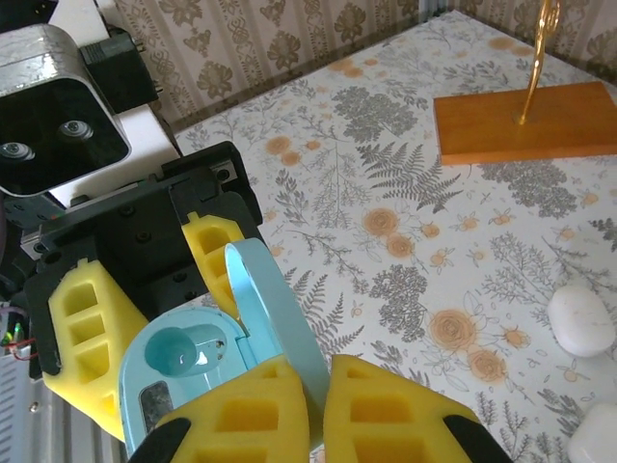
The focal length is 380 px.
The camera is separated from the spot at pixel (178, 292) by 6.8 inches.
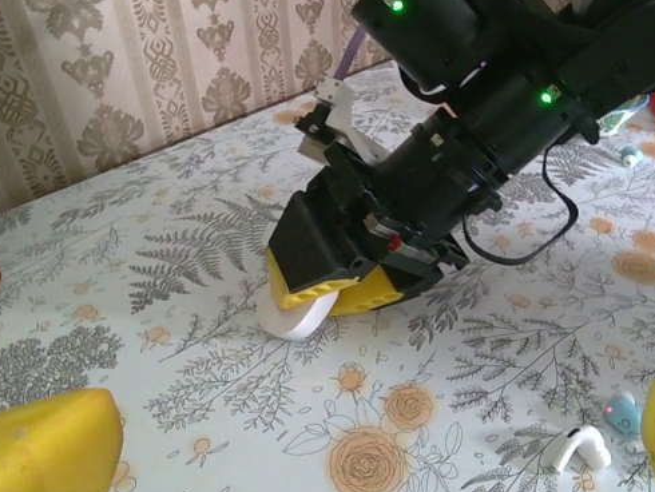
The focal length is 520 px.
The camera is separated from the spot at pixel (151, 191) by 19.6 inches.
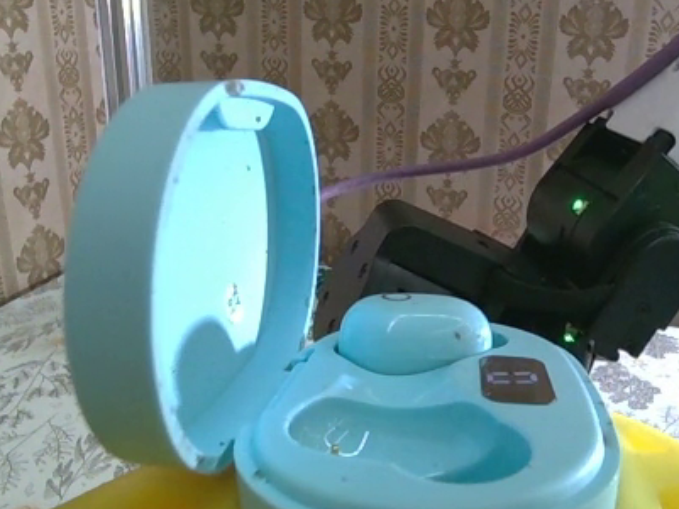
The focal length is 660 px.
The camera is separated from the spot at pixel (517, 364) by 3.2 inches.
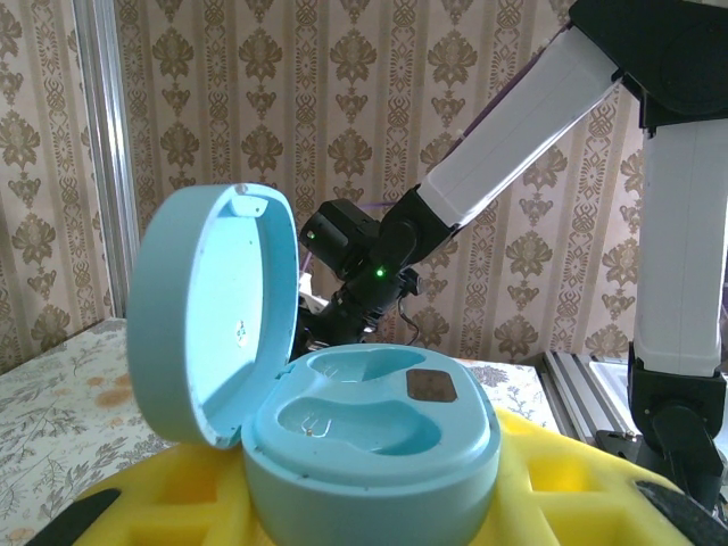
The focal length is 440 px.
The camera is separated from the spot at pixel (575, 97) by 13.3 inches.
